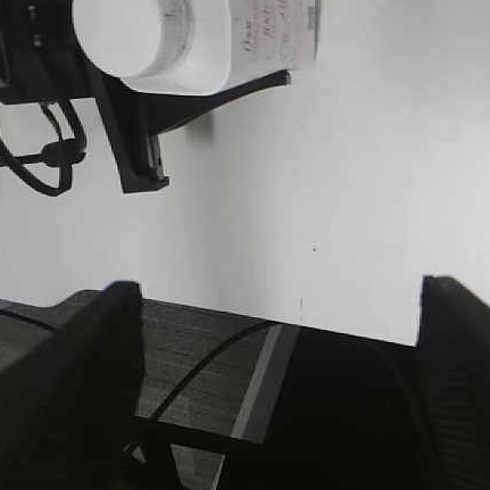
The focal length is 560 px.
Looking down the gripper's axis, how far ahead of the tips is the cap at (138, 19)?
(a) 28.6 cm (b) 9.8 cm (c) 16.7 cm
b
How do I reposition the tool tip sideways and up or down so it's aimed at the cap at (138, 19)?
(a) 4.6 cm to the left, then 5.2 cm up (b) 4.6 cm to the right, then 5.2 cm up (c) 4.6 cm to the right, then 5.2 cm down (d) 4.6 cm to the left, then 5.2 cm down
a
